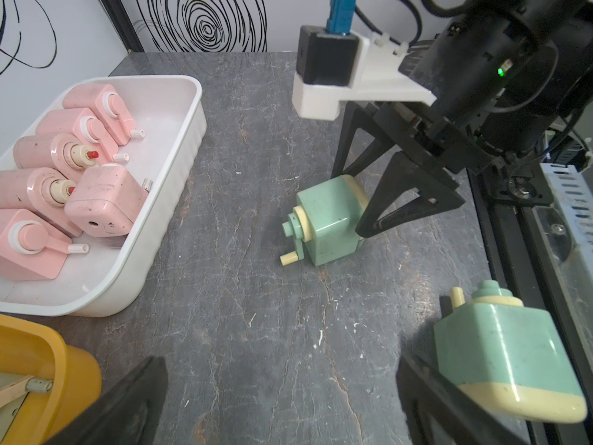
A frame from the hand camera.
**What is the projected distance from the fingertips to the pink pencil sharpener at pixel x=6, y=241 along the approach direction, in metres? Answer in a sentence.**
Along where the gripper points, the separation between its tips and the pink pencil sharpener at pixel x=6, y=241 is 0.160 metres.

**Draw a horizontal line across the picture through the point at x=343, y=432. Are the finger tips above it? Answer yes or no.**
Yes.

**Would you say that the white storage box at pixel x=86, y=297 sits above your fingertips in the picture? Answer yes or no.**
Yes.

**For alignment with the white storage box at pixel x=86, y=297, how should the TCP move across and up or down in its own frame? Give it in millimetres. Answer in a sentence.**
The in-plane displacement from the gripper axis to the white storage box at pixel x=86, y=297 amounts to 172 millimetres to the left and 65 millimetres down.

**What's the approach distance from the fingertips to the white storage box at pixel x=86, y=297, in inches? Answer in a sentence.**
For the fingertips to be even with the white storage box at pixel x=86, y=297, the arm must advance 4.2 inches.

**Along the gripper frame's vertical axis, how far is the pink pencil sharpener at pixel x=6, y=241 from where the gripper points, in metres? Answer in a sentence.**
For the arm to point straight at the pink pencil sharpener at pixel x=6, y=241, its up/down shift in the tool frame is 0.043 metres down.

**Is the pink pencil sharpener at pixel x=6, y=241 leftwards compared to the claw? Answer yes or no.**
Yes.

